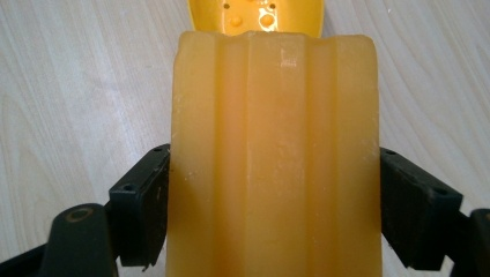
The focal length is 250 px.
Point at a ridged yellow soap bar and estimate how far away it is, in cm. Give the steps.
Location: (274, 212)
Endpoints: (171, 154), (378, 154)
Apparent size = 378 - 171 = 207 px
True size ≈ 6.8 cm
Distance from the camera = focal length × true size / apparent size = 250 × 6.8 / 207 = 8.2 cm
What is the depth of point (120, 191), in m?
0.06
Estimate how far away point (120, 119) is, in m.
0.18
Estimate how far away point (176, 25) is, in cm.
19.3
